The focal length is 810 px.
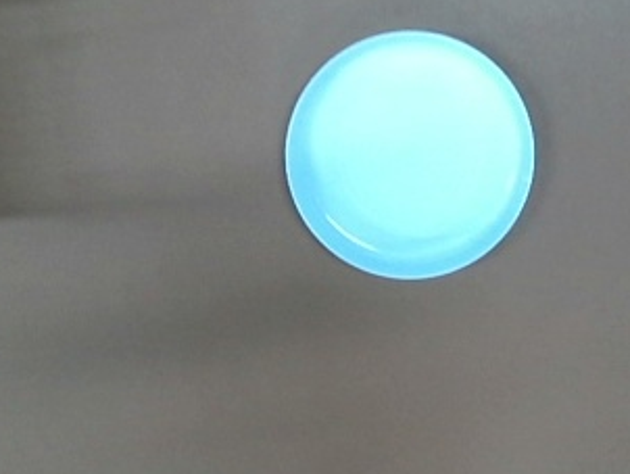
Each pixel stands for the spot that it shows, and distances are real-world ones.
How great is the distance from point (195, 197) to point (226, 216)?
1.11 inches

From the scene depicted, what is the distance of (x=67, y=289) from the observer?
26.34 inches

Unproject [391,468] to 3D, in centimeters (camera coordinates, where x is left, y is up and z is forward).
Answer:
(-6.4, -19.3, 67.3)

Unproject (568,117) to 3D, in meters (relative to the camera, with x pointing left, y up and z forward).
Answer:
(-0.190, 0.089, 0.592)

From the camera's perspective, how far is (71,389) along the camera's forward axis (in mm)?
689

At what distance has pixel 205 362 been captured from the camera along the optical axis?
0.670m

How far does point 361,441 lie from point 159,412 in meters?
0.170

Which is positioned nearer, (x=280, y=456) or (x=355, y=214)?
(x=355, y=214)

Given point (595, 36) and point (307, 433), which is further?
point (307, 433)

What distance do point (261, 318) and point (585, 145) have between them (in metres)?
0.287

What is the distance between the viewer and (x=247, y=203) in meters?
0.636

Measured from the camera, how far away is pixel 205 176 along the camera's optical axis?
0.635m

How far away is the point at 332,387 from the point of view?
0.663m

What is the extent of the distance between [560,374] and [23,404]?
0.445 metres

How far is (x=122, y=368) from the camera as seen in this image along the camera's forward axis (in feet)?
2.230

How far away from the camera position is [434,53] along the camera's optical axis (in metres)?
0.590

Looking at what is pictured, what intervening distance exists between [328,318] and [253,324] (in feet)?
0.200

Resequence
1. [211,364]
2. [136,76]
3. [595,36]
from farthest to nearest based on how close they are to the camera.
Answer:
[211,364], [136,76], [595,36]

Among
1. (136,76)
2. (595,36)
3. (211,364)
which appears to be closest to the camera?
(595,36)

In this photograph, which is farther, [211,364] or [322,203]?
[211,364]

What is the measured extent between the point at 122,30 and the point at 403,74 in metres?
0.213

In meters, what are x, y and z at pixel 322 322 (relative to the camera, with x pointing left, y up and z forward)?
(-0.007, -0.069, 0.651)

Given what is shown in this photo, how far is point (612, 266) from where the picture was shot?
0.613 metres
